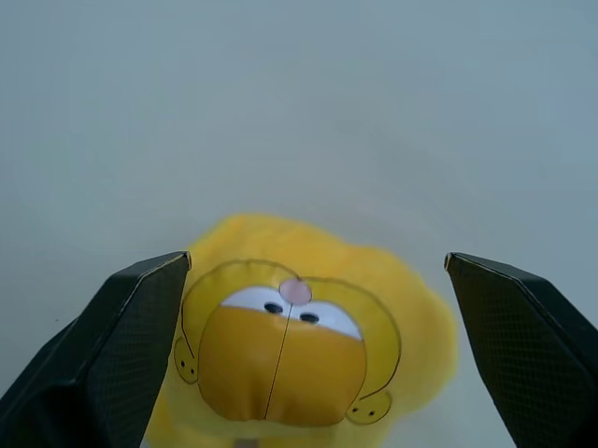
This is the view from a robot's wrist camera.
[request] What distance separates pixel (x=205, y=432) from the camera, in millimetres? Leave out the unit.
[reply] 104
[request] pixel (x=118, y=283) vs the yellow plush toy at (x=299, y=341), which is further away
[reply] yellow plush toy at (x=299, y=341)
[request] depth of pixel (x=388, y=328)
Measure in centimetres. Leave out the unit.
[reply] 10.8
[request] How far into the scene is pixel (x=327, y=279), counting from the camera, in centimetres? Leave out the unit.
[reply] 12.0
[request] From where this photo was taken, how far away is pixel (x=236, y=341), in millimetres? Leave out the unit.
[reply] 97
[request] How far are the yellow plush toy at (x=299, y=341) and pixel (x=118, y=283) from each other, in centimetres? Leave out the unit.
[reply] 5.1
